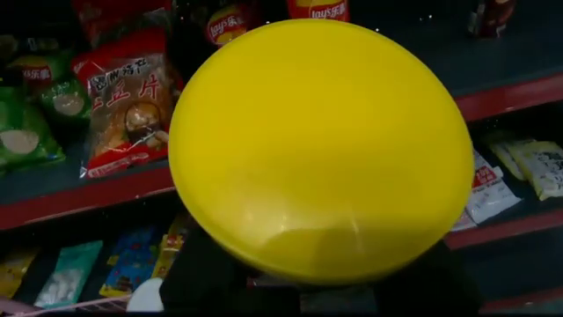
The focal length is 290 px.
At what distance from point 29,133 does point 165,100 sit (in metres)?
0.27

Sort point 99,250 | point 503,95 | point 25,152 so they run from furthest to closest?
point 99,250 → point 25,152 → point 503,95

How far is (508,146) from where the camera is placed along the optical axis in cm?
84.2

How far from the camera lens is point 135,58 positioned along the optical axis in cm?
52.4

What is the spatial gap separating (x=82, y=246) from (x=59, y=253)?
0.311ft

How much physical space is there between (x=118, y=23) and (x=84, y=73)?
133mm

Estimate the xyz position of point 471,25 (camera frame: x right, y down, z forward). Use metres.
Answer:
(0.379, -0.280, 0.561)

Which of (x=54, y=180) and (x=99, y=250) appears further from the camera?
(x=99, y=250)

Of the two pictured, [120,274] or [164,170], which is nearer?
[164,170]

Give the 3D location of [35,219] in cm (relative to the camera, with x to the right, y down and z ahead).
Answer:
(-42.9, 9.4, 49.7)

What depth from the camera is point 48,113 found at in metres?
0.60

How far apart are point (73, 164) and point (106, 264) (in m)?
0.47

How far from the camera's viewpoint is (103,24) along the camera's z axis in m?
0.58

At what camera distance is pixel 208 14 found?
1.823 feet

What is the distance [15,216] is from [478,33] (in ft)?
3.00

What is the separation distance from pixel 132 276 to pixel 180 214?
0.22 meters

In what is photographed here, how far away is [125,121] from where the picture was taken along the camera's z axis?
478mm

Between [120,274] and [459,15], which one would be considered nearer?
[459,15]

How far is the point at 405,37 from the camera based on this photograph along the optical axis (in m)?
0.61

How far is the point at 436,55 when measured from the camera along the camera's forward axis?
52.6cm

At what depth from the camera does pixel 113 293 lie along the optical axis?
777 millimetres

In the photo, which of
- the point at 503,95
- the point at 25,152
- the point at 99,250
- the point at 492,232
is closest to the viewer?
the point at 503,95

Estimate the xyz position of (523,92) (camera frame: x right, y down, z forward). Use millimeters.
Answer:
(363, -111, 423)
